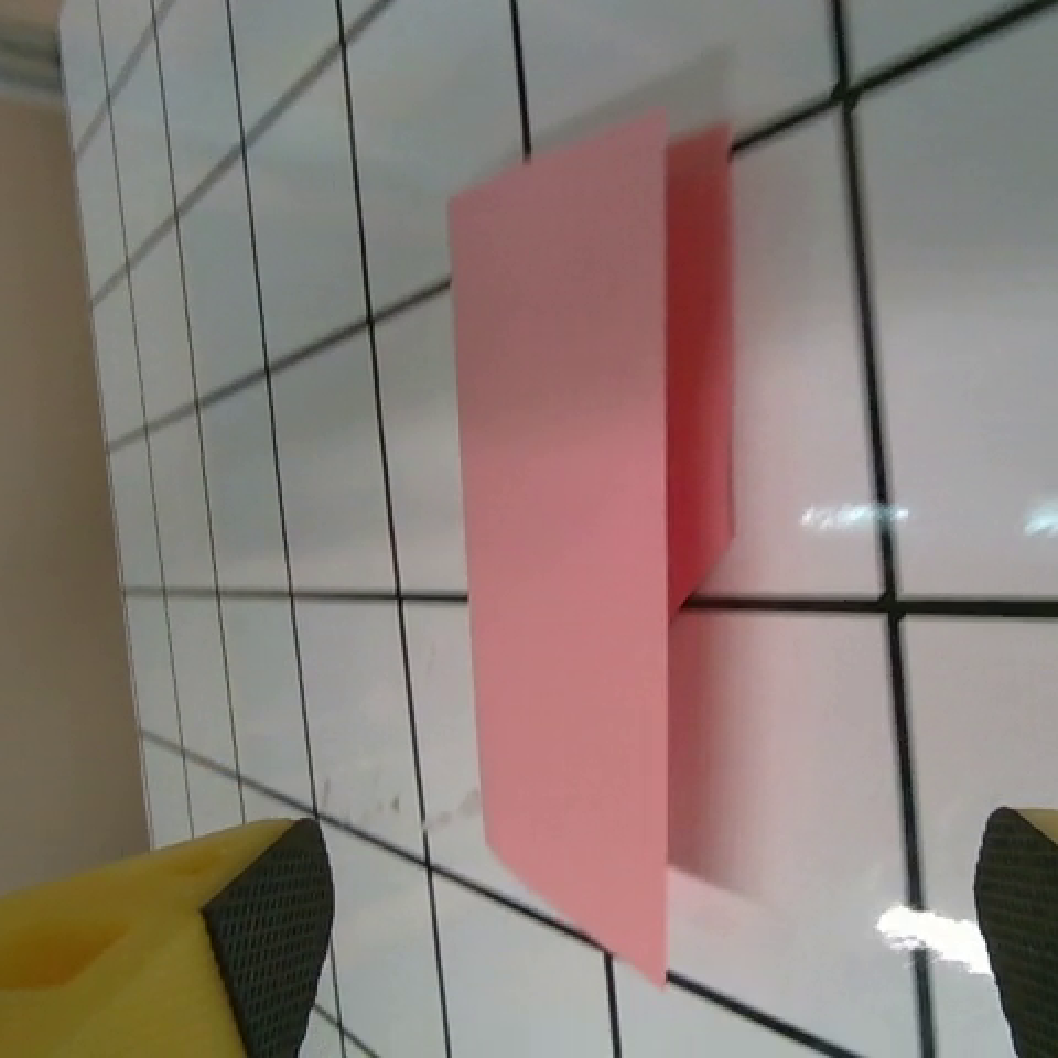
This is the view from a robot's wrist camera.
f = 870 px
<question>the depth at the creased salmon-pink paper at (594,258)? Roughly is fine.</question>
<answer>0.21 m.</answer>
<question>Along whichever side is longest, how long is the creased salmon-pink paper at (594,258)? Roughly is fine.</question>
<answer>0.20 m.</answer>
